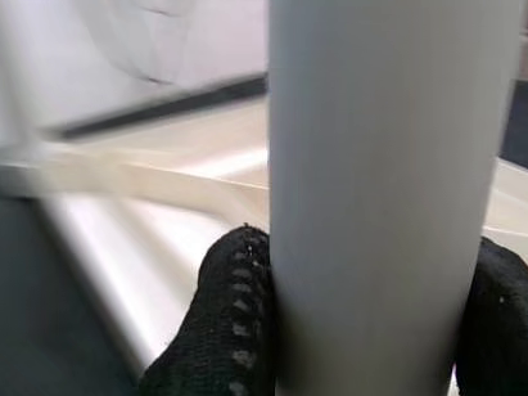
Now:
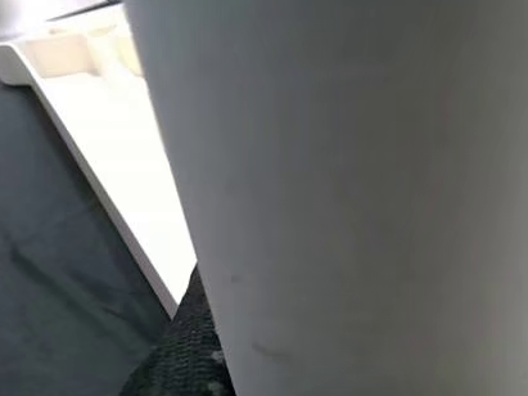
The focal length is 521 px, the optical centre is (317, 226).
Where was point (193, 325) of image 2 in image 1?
on the gripper
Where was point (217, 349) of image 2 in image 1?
on the gripper
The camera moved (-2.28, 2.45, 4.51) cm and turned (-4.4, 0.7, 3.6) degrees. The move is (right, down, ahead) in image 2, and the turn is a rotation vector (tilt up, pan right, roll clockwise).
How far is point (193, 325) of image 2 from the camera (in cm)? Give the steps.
Match in image 1: it moves with the camera, so can't triangulate
Estimated depth ≈ 6.7 cm
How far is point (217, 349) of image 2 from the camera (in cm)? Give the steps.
Match in image 1: it moves with the camera, so can't triangulate
Estimated depth ≈ 6.4 cm
